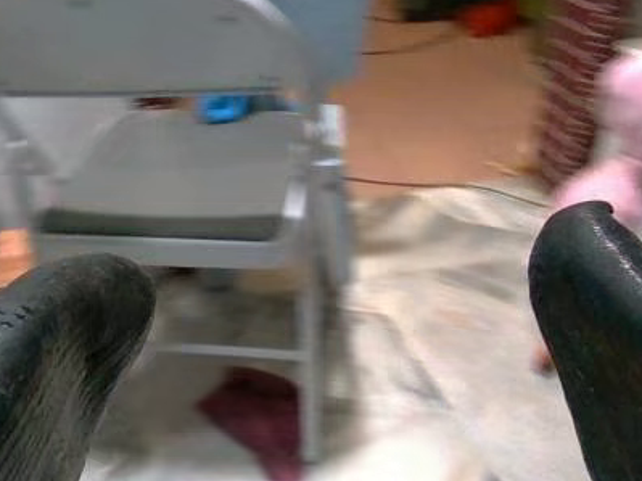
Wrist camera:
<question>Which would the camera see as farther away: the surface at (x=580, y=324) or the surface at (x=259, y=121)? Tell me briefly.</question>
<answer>The surface at (x=259, y=121) is deeper.</answer>
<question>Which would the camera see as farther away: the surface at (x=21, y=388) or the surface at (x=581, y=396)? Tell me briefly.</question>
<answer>The surface at (x=581, y=396) is deeper.</answer>
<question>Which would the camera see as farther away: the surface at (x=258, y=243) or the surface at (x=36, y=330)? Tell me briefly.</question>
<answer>The surface at (x=258, y=243) is deeper.</answer>
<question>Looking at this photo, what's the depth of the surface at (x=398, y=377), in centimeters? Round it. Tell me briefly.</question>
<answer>Roughly 111 centimeters.</answer>
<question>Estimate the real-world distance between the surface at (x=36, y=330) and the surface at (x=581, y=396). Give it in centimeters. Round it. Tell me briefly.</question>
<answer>Somewhere around 7 centimeters.</answer>
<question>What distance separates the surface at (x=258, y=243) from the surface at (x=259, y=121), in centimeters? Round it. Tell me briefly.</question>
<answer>Around 30 centimeters, point to point.</answer>
